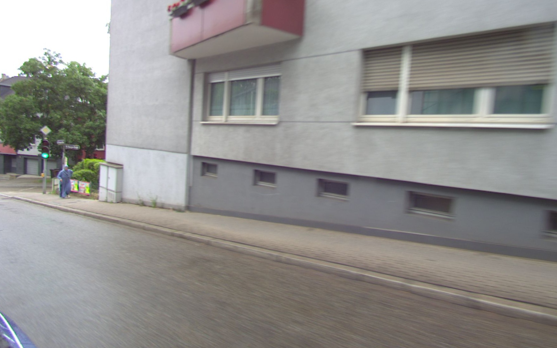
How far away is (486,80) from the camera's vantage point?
5146 millimetres

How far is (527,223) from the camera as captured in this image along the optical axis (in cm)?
483

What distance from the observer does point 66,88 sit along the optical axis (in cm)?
2999

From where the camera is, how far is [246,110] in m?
8.77

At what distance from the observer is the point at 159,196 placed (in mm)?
11090

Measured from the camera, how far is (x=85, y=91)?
30267 mm

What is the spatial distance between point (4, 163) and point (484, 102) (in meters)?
50.3

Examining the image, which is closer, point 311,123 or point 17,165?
point 311,123

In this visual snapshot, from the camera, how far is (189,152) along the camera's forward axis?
10016 millimetres

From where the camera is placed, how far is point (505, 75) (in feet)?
16.4

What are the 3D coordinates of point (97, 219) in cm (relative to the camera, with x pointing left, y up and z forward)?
(541, -133, 992)

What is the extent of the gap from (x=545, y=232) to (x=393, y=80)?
10.7 feet

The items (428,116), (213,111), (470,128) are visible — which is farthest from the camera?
(213,111)

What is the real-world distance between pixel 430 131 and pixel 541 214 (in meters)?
1.88

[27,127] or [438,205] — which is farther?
[27,127]

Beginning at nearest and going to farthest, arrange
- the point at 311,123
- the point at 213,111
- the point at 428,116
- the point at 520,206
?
1. the point at 520,206
2. the point at 428,116
3. the point at 311,123
4. the point at 213,111

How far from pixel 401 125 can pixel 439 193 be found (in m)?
1.30

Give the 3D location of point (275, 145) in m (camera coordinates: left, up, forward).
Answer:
(0.07, 0.64, 7.76)

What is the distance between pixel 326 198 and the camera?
7006 millimetres

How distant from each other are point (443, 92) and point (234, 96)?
5.27 meters

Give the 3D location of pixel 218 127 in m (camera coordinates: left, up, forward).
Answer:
(1.67, 1.24, 9.16)

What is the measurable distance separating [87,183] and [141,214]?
7909 millimetres
